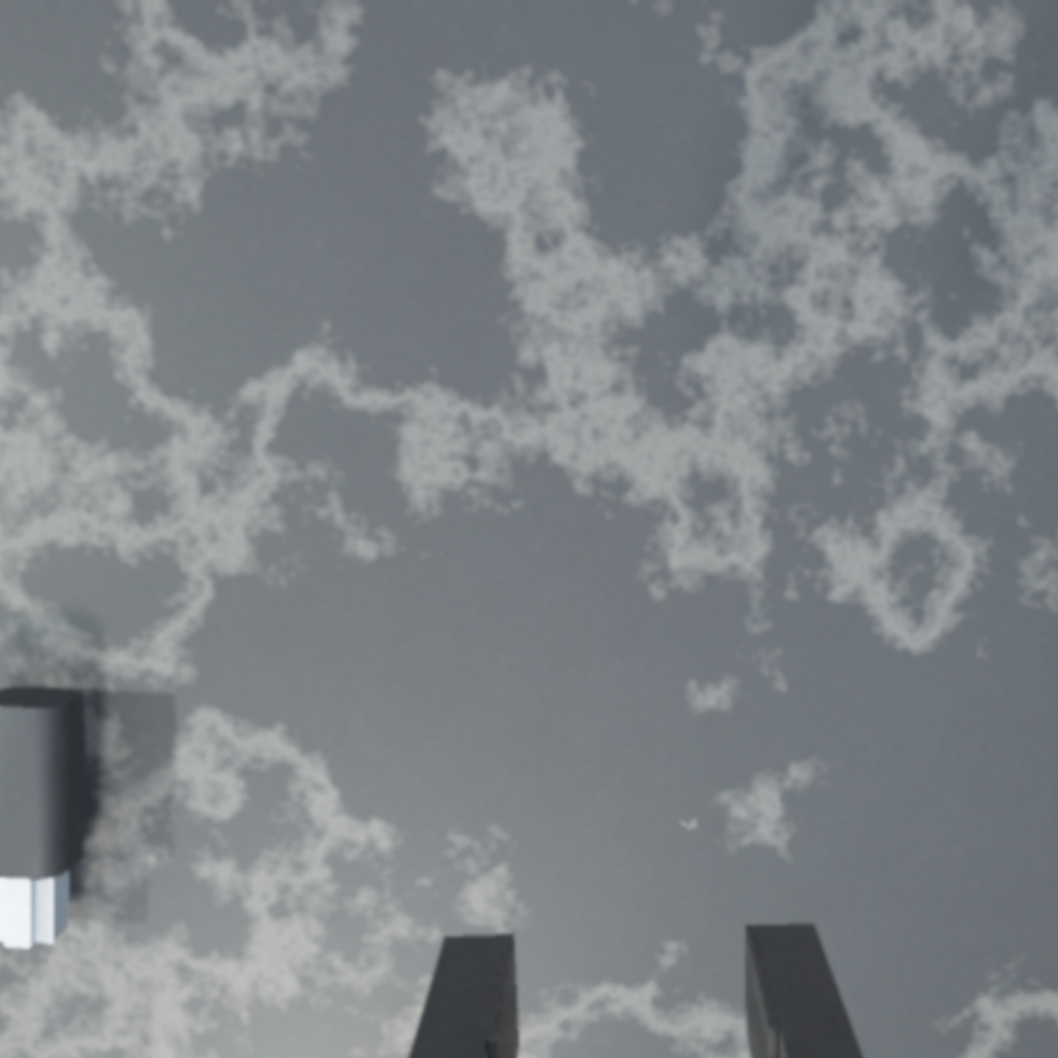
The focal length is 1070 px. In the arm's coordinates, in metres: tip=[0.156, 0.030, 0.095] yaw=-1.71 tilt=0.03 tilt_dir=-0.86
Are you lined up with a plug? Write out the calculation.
Plug: pixel (31, 806)
Going straight down, the gripper lands at: (616, 779)
Gap right in the image ≈ -0.115 m
Gap up in the image ≈ 0.004 m
Image right, in the arm's axes = (cos(yaw), sin(yaw)) = (cos(-1.71), sin(-1.71)) = (-0.139, -0.990)
Image up, in the arm's axes = (-sin(yaw), cos(yaw)) = (0.990, -0.139)
Move = gap right × image right + gap up × image up = -0.115 × (-0.139, -0.990) + 0.004 × (0.990, -0.139) = (0.020, 0.113) m
Goal = tip + move = (0.156, 0.030) + (0.020, 0.113) = (0.176, 0.143) m
Distance to move = √(0.020² + 0.113²) = 0.115 m
Lined up (within 0.02 m)? 0.115 ≥ 0.02, so no
